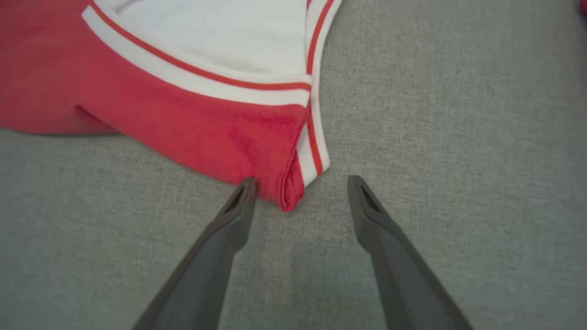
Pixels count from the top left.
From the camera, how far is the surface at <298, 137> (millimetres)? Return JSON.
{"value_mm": 111}
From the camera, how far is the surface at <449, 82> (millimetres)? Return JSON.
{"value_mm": 130}
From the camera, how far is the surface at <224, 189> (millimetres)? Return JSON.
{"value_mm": 121}
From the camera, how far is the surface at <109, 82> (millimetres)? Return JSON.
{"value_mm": 126}
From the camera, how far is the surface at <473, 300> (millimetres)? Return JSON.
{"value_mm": 106}
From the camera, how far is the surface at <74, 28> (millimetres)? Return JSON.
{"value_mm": 136}
